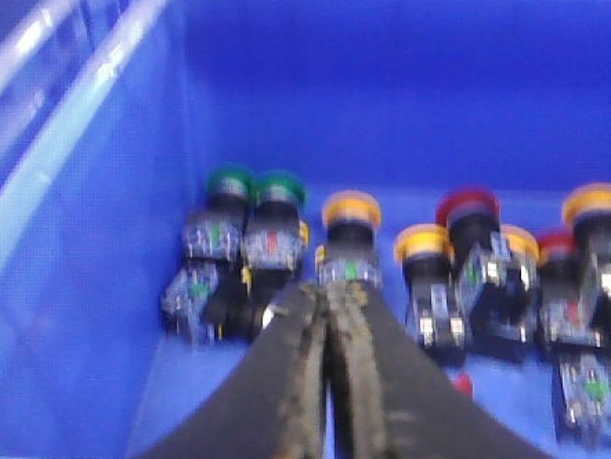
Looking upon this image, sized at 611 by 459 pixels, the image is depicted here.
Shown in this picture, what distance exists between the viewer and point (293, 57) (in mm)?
414

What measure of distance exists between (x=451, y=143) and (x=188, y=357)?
0.708 feet

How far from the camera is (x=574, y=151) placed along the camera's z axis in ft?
1.465

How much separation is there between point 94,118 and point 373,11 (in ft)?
0.605

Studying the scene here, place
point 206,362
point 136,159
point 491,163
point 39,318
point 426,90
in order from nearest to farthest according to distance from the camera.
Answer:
point 39,318 → point 136,159 → point 206,362 → point 426,90 → point 491,163

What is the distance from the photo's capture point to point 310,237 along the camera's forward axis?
0.444 m

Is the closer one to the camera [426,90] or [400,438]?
[400,438]

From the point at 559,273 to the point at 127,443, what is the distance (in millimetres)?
250

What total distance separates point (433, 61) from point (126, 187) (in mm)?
201

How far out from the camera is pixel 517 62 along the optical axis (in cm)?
40.5

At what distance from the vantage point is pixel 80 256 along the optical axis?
0.279m

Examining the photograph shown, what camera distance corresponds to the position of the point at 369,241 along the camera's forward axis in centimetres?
41.5

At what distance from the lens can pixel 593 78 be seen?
409 mm

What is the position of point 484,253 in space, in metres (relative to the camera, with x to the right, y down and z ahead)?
(0.095, 0.013, 0.360)

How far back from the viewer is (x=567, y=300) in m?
0.379

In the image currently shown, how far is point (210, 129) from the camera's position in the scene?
0.444 meters

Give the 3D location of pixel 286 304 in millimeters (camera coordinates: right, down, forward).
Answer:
(-3, 11, 103)

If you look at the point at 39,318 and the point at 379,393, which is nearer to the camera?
the point at 379,393

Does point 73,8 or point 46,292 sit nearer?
point 46,292

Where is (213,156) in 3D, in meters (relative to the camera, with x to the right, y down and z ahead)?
(-0.062, -0.049, 0.456)

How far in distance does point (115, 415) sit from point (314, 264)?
0.146 metres

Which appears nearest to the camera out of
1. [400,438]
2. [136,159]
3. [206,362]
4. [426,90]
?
[400,438]

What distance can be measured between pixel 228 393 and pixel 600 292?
1.034 ft
